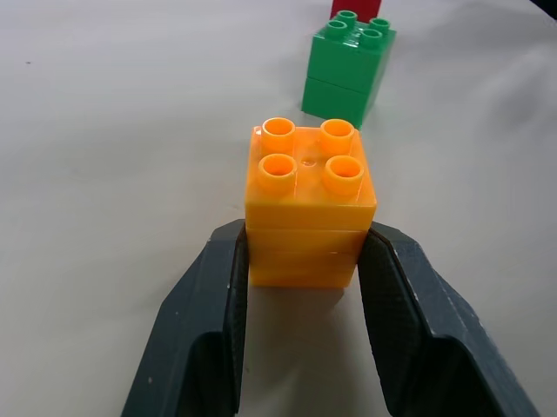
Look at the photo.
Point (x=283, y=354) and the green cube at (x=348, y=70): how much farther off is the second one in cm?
6.5 cm
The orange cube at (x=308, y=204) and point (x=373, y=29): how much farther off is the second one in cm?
7.3 cm
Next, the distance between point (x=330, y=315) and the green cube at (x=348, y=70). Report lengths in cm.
11.1 cm
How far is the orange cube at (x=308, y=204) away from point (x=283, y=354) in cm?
3.9 cm
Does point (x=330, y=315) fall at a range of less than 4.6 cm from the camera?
no
